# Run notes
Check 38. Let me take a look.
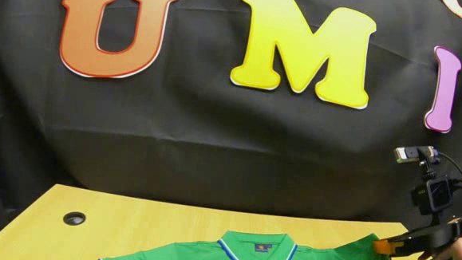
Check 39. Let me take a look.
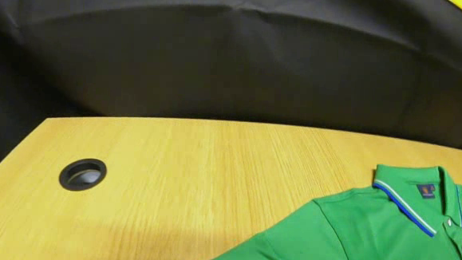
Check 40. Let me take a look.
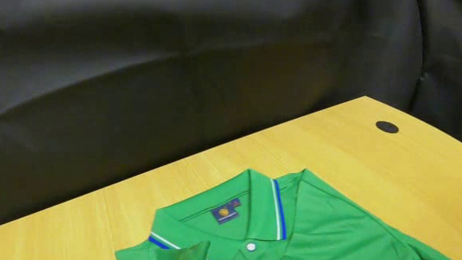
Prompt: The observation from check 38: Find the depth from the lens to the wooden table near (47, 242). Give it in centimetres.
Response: 33.9

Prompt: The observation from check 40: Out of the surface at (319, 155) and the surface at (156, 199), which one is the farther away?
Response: surface at (319, 155)

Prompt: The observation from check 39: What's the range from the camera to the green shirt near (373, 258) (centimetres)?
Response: 16.8

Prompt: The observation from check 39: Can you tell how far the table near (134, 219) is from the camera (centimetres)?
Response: 18.7

